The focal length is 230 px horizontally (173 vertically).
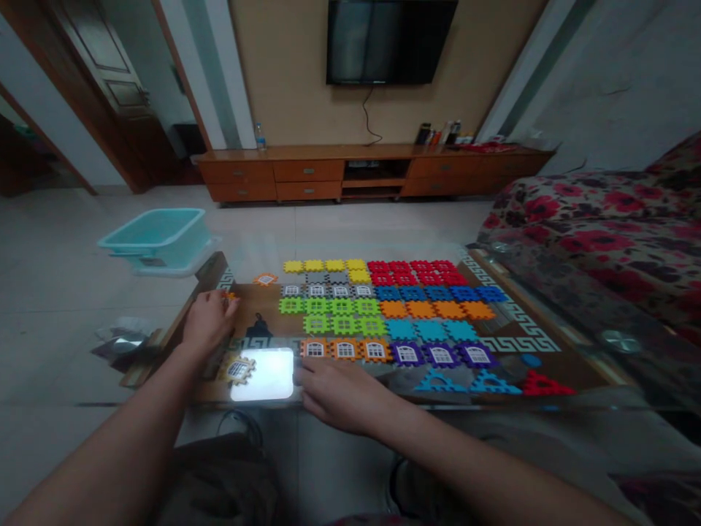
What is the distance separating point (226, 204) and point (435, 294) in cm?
190.6

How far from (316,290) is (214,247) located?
412mm

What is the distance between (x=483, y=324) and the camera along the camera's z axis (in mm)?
860

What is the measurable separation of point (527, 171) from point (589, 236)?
4.487ft

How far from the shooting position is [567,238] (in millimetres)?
962

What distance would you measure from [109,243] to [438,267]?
0.814 metres

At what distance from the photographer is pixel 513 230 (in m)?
1.165

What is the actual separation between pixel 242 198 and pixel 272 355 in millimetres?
1528

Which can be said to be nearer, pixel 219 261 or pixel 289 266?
pixel 289 266

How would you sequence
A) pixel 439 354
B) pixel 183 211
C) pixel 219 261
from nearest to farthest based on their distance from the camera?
pixel 439 354
pixel 183 211
pixel 219 261

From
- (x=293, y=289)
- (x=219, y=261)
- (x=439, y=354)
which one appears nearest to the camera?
(x=439, y=354)

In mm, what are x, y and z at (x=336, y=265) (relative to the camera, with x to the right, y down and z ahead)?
(-43, 9, 621)

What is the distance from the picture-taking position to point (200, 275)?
0.666 meters

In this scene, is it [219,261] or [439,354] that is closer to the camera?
[439,354]

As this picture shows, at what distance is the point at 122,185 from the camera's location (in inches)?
74.14

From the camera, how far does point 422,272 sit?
631 millimetres

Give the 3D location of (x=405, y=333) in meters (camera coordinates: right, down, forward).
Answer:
(0.103, 0.179, 0.462)

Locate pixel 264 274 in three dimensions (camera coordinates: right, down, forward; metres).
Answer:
(-0.229, 0.040, 0.571)

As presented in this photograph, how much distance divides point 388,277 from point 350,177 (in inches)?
67.28

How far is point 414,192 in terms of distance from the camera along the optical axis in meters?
2.009

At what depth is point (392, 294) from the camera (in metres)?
0.549

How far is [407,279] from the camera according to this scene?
1.974 ft
